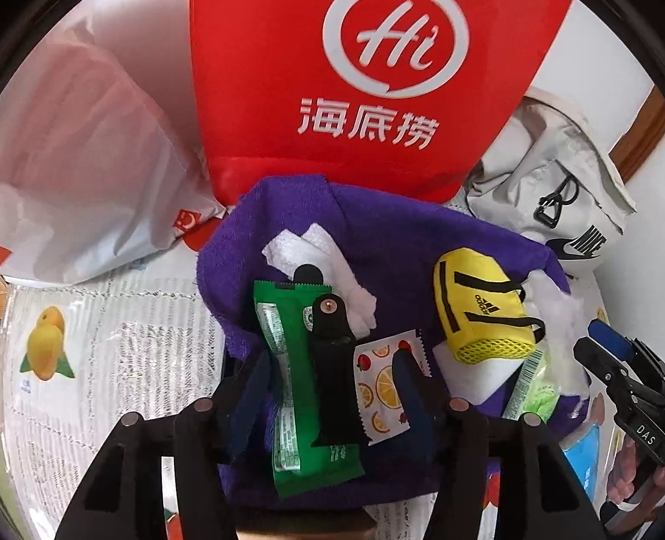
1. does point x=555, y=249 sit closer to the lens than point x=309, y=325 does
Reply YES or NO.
NO
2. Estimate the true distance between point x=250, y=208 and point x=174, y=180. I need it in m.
Around 0.067 m, point to point.
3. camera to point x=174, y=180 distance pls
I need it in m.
The depth is 0.161 m.
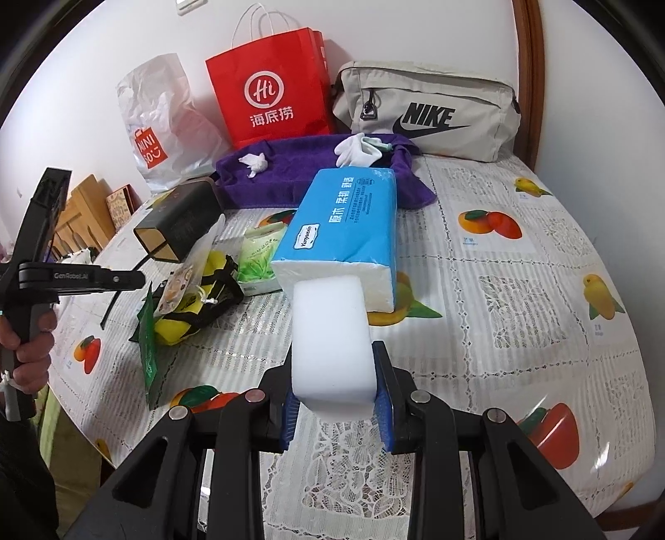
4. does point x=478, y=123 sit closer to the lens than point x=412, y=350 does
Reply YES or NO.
NO
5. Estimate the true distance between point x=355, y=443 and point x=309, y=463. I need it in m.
Around 0.033 m, point to point.
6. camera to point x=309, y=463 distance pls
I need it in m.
The depth is 0.132 m.
